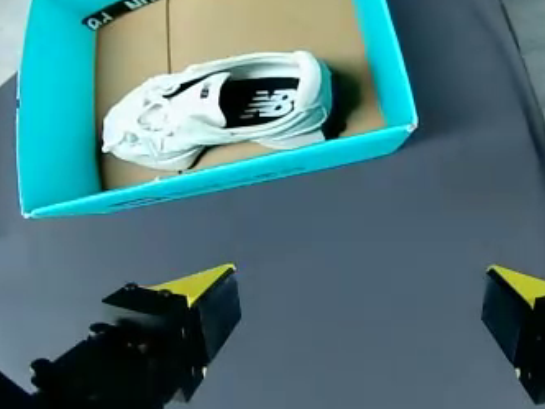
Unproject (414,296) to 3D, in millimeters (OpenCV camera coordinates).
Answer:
(155, 110, 362)

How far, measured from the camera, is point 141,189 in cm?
26.4

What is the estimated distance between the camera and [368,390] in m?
0.383

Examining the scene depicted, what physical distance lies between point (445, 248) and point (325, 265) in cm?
13.7

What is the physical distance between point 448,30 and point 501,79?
0.089m

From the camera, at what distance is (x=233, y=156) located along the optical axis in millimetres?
400

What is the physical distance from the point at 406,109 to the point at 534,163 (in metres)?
0.229

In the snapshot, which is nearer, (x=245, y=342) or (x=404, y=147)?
(x=404, y=147)

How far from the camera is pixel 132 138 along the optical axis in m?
0.334

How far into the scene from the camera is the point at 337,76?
366mm

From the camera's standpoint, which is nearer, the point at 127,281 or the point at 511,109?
the point at 511,109

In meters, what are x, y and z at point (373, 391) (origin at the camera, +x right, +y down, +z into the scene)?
(0.110, 0.243, 0.381)

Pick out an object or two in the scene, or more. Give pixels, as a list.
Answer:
- teal shoebox (59, 153)

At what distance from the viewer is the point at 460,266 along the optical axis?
34.7 centimetres

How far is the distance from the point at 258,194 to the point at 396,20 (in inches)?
10.46

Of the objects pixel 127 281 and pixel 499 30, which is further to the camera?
pixel 127 281

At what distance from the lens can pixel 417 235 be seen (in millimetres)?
358

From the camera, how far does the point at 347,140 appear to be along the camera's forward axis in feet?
0.723
